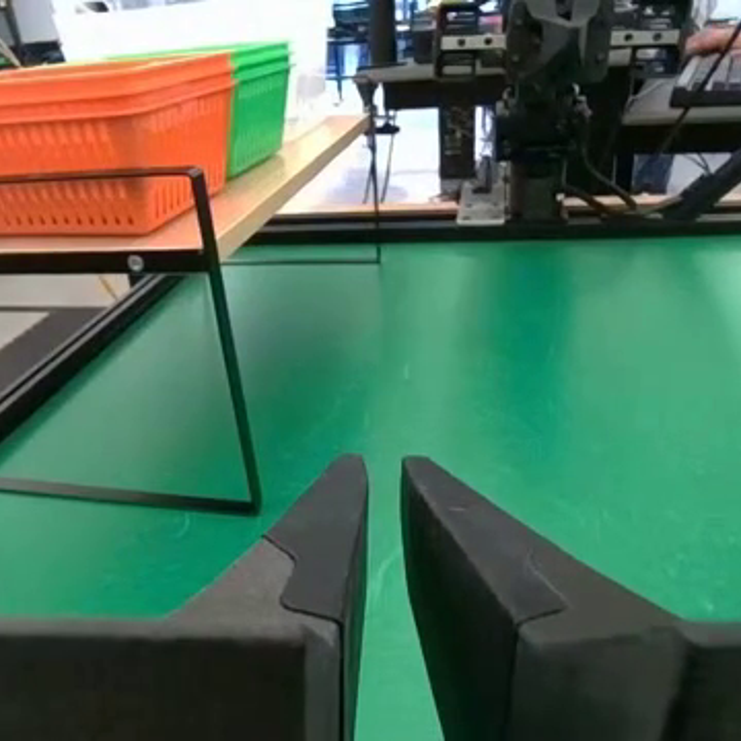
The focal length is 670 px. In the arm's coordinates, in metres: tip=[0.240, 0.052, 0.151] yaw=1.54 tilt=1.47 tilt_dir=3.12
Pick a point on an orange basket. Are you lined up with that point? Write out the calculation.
Orange basket: pixel (54, 120)
Spot straight below the gripper: below the picture
Gap right in the picture ≈ -0.127 m
Gap up in the picture ≈ 0.231 m
Picture right, in the arm's axes = (cos(yaw), sin(yaw)) = (cos(1.54), sin(1.54)) = (0.031, 1.000)
Picture up, in the arm's axes = (-sin(yaw), cos(yaw)) = (-1.000, 0.031)
Move = gap right · picture right + gap up · picture up = -0.127 · (0.031, 1.000) + 0.231 · (-1.000, 0.031) = (-0.235, -0.120) m
Target = tip + move = (0.240, 0.052) + (-0.235, -0.120) = (0.005, -0.068) m
Length of the move = √((-0.235)² + (-0.120)²) = 0.264 m
Lined up (within 0.02 m)? 0.264 ≥ 0.02, so no
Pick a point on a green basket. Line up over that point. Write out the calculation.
Green basket: pixel (260, 60)
Spot straight below the gripper: below the picture
Gap right in the picture ≈ -0.041 m
Gap up in the picture ≈ 0.363 m
Picture right, in the arm's axes = (cos(yaw), sin(yaw)) = (cos(1.54), sin(1.54)) = (0.031, 1.000)
Picture up, in the arm's axes = (-sin(yaw), cos(yaw)) = (-1.000, 0.031)
Move = gap right · picture right + gap up · picture up = -0.041 · (0.031, 1.000) + 0.363 · (-1.000, 0.031) = (-0.364, -0.030) m
Target = tip + move = (0.240, 0.052) + (-0.364, -0.030) = (-0.124, 0.022) m
Length of the move = √((-0.364)² + (-0.030)²) = 0.365 m
Lined up before moving (within 0.02 m)? 0.365 ≥ 0.02, so no
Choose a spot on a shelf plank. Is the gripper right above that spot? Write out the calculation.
Shelf plank: pixel (256, 194)
Spot straight below the gripper: below the picture
Gap right in the picture ≈ -0.048 m
Gap up in the picture ≈ 0.300 m
Picture right, in the arm's axes = (cos(yaw), sin(yaw)) = (cos(1.54), sin(1.54)) = (0.031, 1.000)
Picture up, in the arm's axes = (-sin(yaw), cos(yaw)) = (-1.000, 0.031)
Move = gap right · picture right + gap up · picture up = -0.048 · (0.031, 1.000) + 0.300 · (-1.000, 0.031) = (-0.301, -0.039) m
Target = tip + move = (0.240, 0.052) + (-0.301, -0.039) = (-0.061, 0.013) m
Length of the move = √((-0.301)² + (-0.039)²) = 0.304 m
Lined up (within 0.02 m)? 0.304 ≥ 0.02, so no
